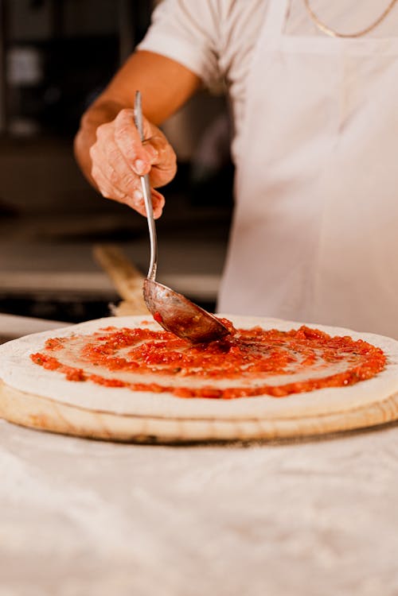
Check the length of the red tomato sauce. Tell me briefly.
The object referred to as the red tomato sauce is roughly 35 cm long.
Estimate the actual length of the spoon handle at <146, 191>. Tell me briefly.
At full length, the spoon handle at <146, 191> measures close to 21 cm.
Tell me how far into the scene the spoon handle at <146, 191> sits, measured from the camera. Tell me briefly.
In this image, the depth of the spoon handle at <146, 191> is roughly 138 cm.
